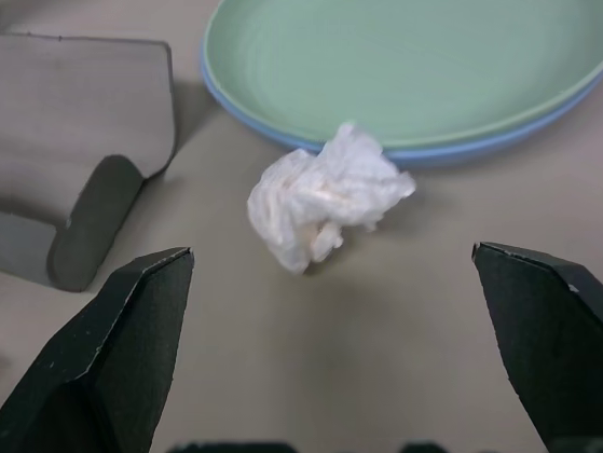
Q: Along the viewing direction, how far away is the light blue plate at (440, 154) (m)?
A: Roughly 0.15 m.
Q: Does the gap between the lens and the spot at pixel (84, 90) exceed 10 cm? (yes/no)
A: yes
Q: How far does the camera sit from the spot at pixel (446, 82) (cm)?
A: 20 cm or so.
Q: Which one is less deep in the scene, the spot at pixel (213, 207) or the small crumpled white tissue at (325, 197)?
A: Closer: the small crumpled white tissue at (325, 197)
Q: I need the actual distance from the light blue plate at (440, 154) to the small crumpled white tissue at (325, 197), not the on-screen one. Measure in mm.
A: Close to 43 mm.
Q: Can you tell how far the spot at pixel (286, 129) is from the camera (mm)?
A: Depth: 160 mm.
